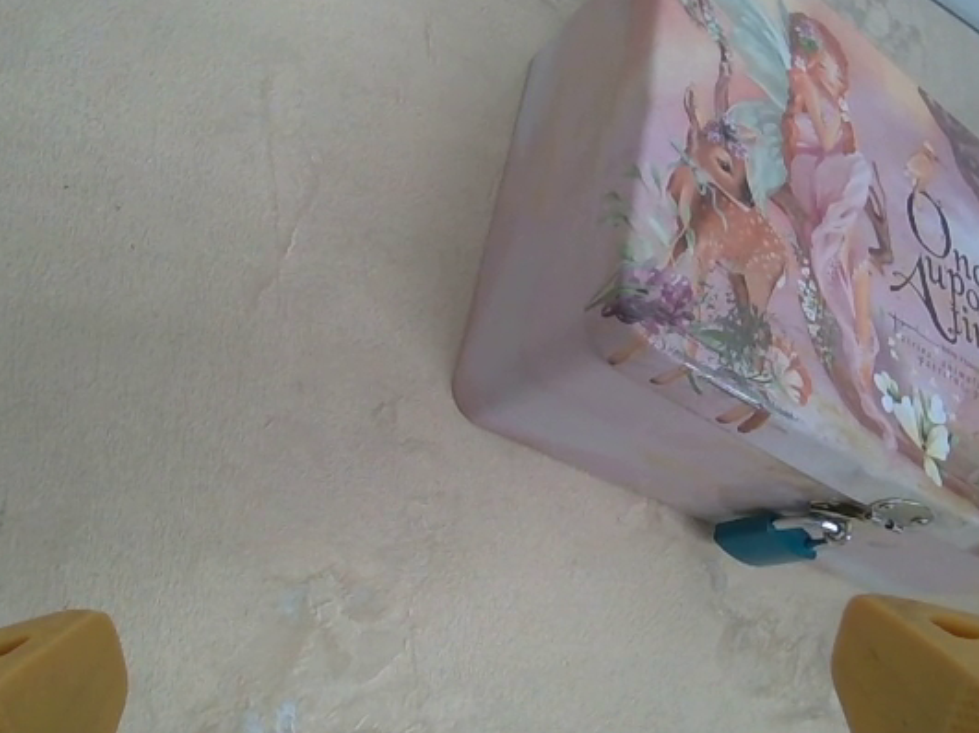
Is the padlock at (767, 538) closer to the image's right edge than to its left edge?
Yes.
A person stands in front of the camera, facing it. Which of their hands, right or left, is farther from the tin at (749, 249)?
Right.
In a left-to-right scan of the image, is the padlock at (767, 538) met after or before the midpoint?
After.
